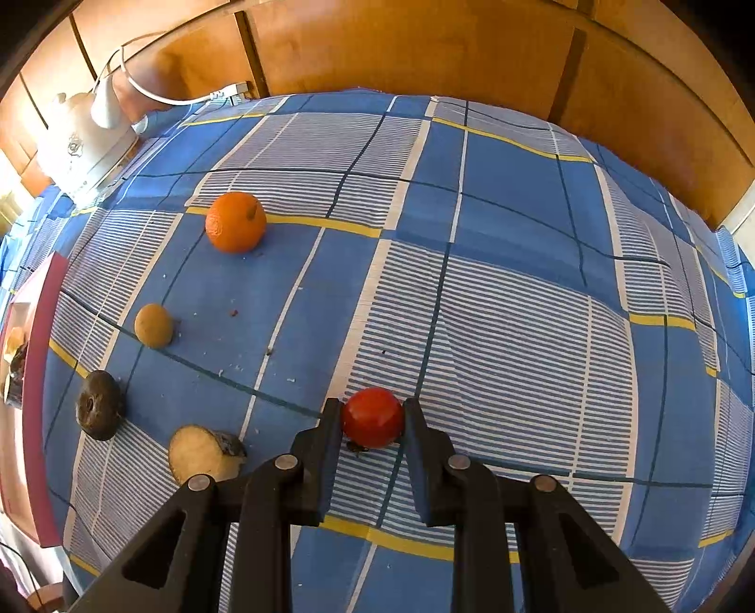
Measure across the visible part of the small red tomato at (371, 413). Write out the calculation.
Actual span ≈ 2.6 cm
Opposite edges: (370, 387), (374, 449)
Apparent span = √((374 - 370)² + (449 - 387)²) = 62 px
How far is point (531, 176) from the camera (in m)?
0.186
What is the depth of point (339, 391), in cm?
13.4
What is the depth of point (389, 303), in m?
0.150
